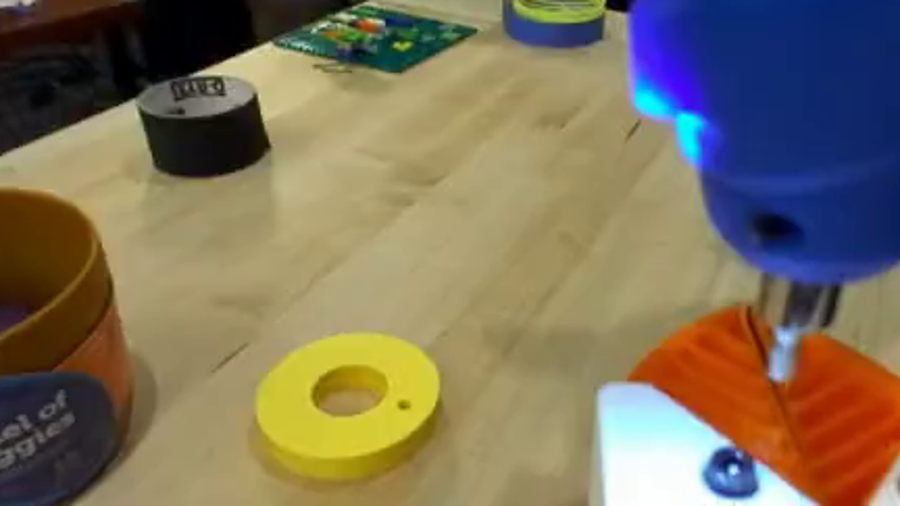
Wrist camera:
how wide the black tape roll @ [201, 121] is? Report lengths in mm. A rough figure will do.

83

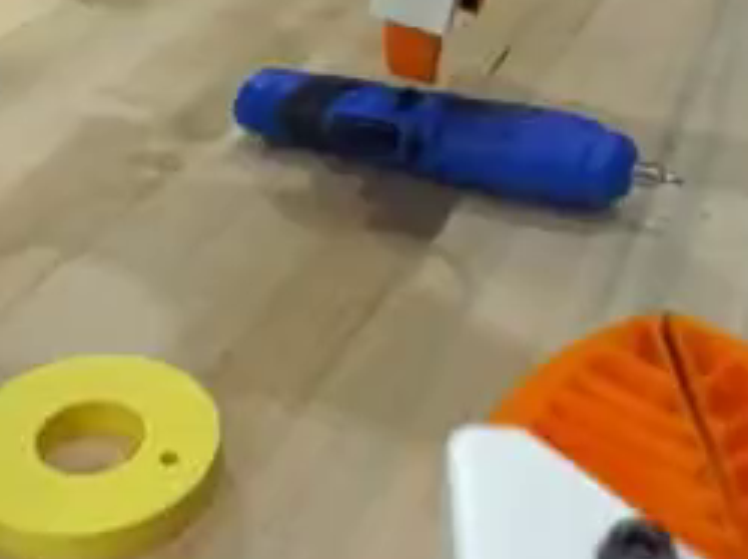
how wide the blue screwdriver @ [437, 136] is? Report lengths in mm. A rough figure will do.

46

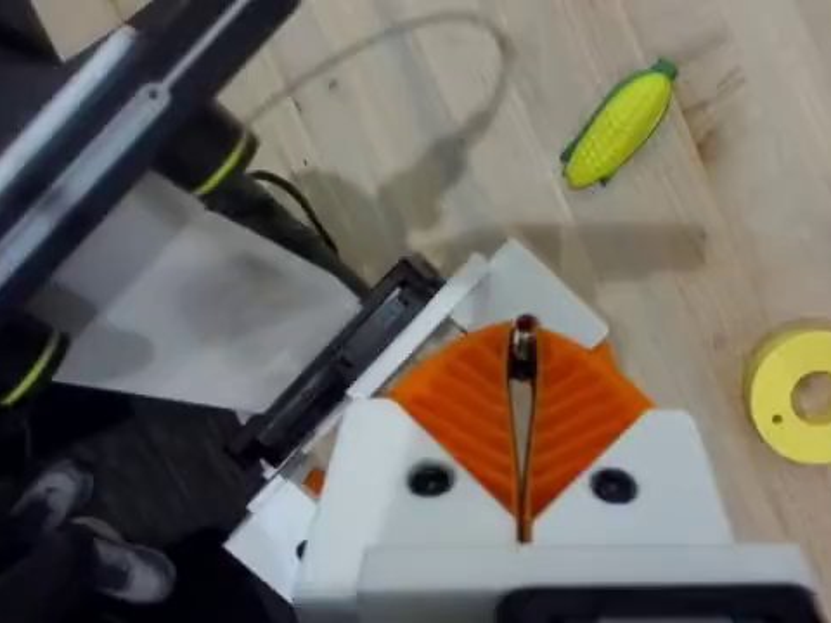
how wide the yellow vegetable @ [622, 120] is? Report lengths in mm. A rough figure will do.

37

